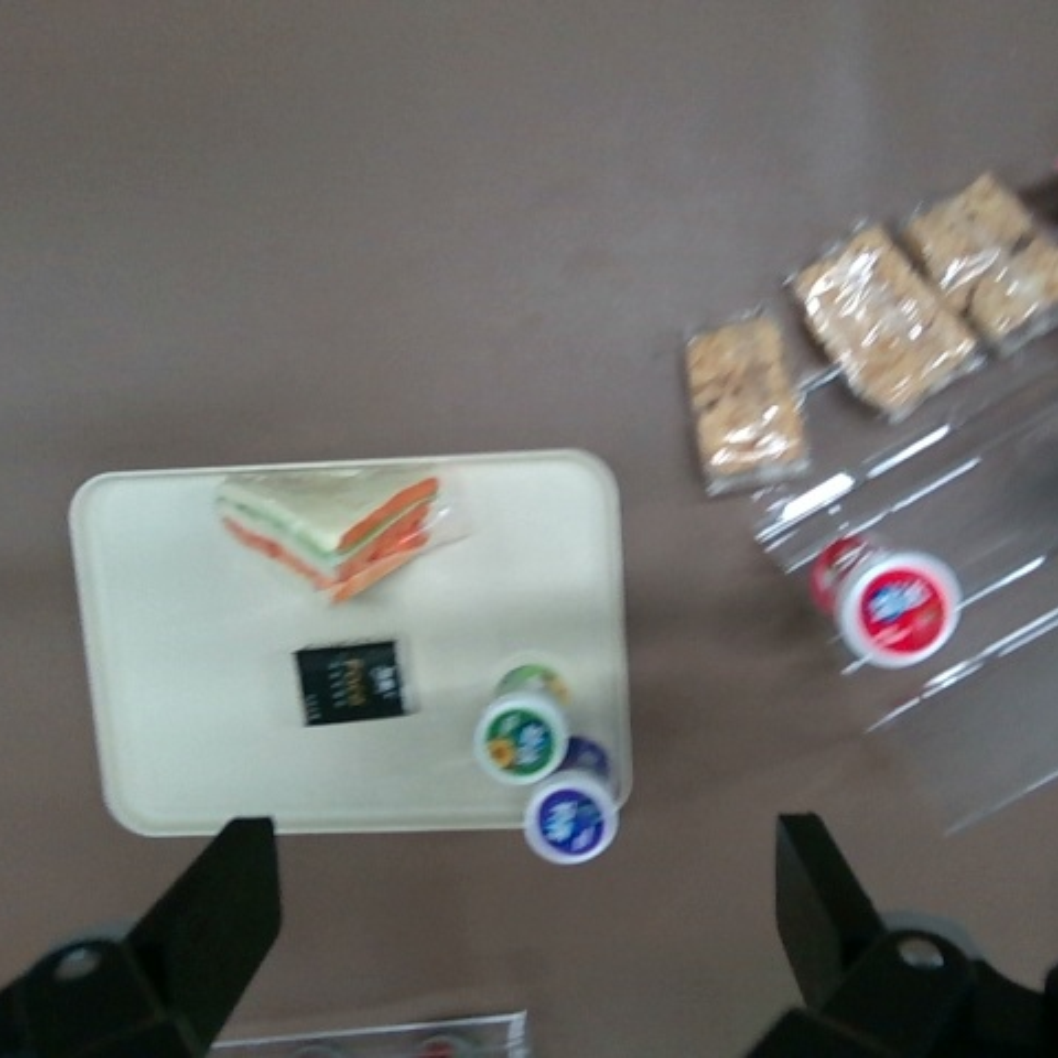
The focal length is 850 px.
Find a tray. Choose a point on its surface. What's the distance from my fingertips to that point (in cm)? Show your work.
Where the fingertips would meet: pixel (533, 822), depth ≈ 15.5 cm
Tray: pixel (192, 622), depth ≈ 60.4 cm
Forward = object depth − fingertip depth = 60.4 − 15.5 = 44.9 cm
Right of the fingertips ≈ -27.2 cm
Down from the fingertips ≈ 1.3 cm
Distance = √(forward² + right² + down²) = √(44.9² + (-27.2)² + 1.3²) = 52.5 cm
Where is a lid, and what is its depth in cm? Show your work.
Pixel: (898, 607)
Opposite edges: (836, 609), (957, 609)
Size in the image = 957 − 836 = 121 px
Physical size ≈ 5.9 cm
Depth = focal length × physical size ÷ size in the image = 850 × 5.9 ÷ 121 = 41.4 cm
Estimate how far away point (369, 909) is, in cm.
63.0
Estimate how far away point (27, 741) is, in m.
0.621
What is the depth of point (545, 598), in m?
0.593
